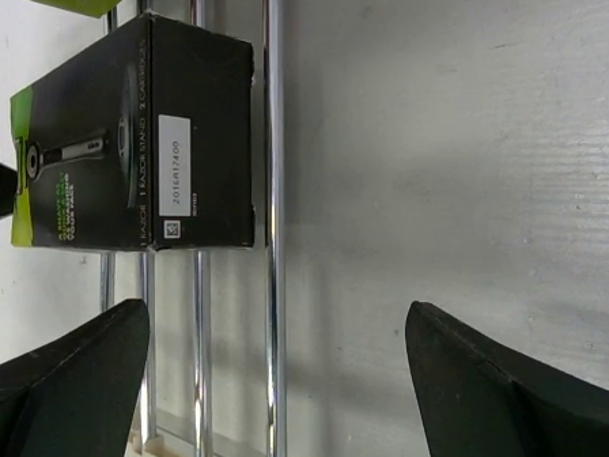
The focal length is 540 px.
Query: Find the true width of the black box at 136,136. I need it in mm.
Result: roughly 95mm
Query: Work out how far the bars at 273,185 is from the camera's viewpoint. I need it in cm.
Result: It's roughly 24.3cm from the lens.
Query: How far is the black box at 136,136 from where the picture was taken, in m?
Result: It's 0.220m away.
